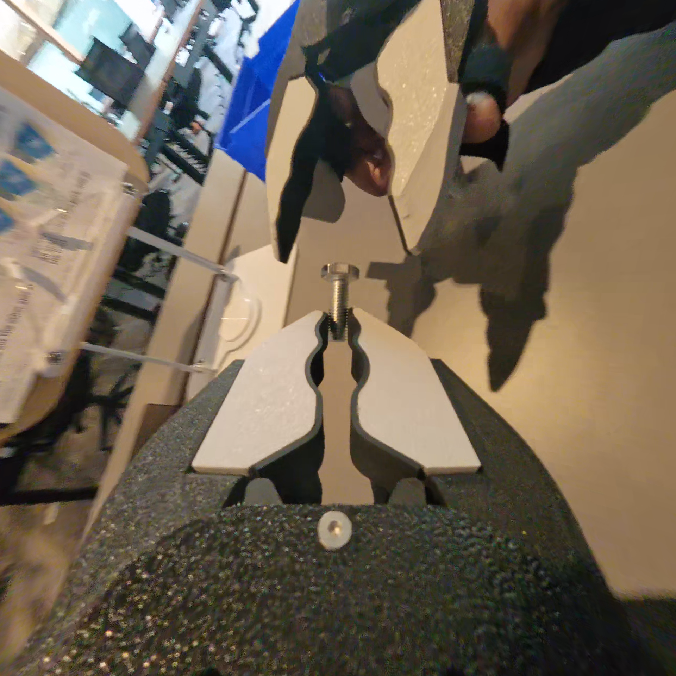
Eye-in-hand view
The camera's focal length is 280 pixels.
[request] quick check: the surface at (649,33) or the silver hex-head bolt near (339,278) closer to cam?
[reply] The silver hex-head bolt near (339,278).
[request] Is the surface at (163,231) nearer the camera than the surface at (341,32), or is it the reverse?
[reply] The surface at (341,32).
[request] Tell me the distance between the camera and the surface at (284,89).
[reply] 6.0 in.
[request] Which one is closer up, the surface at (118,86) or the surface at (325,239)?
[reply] The surface at (325,239).
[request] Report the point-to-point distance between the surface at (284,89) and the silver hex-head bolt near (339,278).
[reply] 4.4 in.
